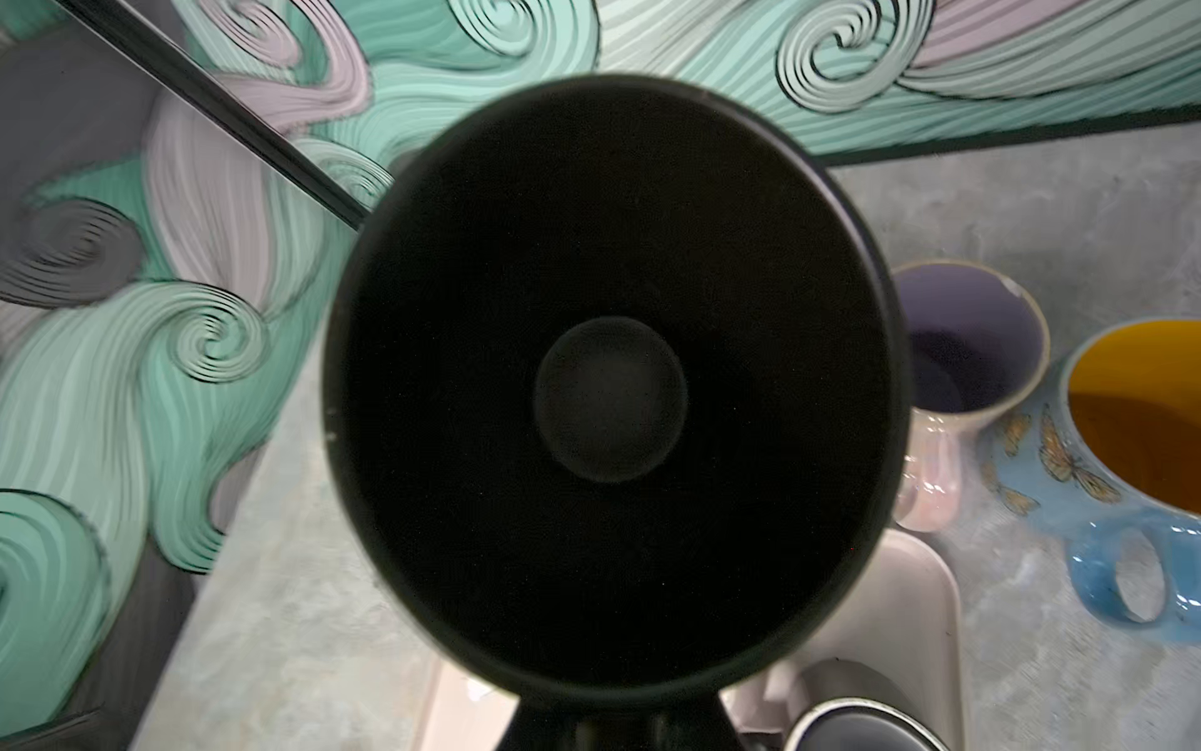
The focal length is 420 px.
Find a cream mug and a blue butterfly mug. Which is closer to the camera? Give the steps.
Cream mug: at (973, 319), depth ≈ 25.3 cm
Blue butterfly mug: at (1090, 457), depth ≈ 18.4 cm
Compare the depths: 18.4 < 25.3
Closer: blue butterfly mug
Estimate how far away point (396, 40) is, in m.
0.444
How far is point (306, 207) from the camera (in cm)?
66.4
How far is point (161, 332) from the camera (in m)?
0.523
